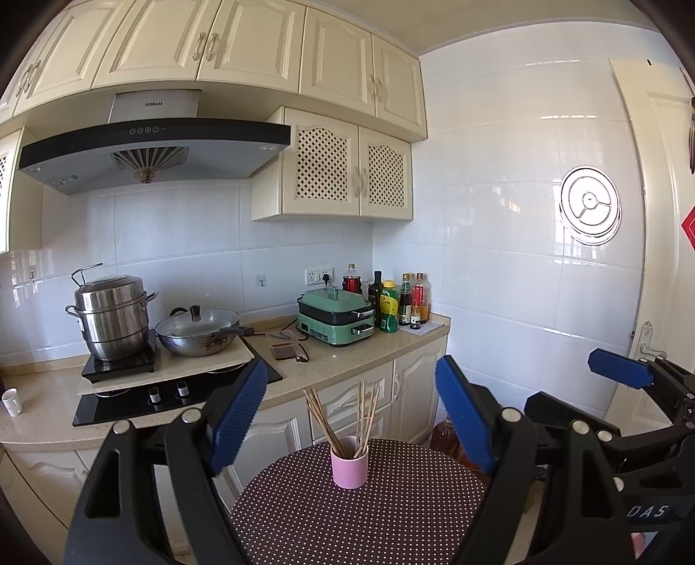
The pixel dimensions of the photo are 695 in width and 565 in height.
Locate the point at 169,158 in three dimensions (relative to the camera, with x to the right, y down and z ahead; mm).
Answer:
(-587, -431, 645)

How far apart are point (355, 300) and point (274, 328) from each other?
44.6cm

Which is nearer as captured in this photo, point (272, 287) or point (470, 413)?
point (470, 413)

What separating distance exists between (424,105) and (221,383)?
1571mm

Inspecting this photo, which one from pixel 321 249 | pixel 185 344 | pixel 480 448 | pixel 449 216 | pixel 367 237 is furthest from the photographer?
pixel 367 237

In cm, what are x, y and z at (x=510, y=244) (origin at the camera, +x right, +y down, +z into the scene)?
(67.9, -19.7, 97.7)

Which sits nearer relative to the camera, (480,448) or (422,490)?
(480,448)

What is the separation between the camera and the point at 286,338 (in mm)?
1136

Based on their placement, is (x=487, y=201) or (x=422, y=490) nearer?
(x=422, y=490)

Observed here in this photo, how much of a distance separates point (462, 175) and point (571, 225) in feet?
1.832

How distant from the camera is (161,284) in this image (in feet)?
3.087

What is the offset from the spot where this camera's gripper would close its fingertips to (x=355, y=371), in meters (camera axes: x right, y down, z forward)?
(0.022, 0.247, 0.781)

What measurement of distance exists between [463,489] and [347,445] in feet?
0.973

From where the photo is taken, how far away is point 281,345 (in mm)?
1047

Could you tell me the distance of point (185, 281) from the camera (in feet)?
3.310

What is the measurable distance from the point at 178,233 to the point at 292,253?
1.886 ft

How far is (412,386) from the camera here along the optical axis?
1.168 metres

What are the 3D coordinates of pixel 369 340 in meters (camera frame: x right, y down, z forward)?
(0.086, 0.212, 1.129)

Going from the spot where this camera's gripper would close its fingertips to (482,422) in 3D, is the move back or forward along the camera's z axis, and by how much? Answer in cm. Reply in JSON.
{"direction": "back", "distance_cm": 5.9}

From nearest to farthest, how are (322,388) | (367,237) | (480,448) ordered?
(480,448)
(322,388)
(367,237)

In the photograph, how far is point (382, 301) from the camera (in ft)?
4.014

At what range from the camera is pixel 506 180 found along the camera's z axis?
93.0cm

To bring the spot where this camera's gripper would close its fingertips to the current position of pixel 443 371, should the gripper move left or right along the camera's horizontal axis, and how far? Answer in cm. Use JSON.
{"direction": "right", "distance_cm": 4.2}

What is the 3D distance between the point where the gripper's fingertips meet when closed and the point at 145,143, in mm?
739

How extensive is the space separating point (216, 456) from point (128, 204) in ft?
3.958

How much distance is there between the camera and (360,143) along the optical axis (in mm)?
1088

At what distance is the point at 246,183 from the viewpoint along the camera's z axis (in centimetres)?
110.8
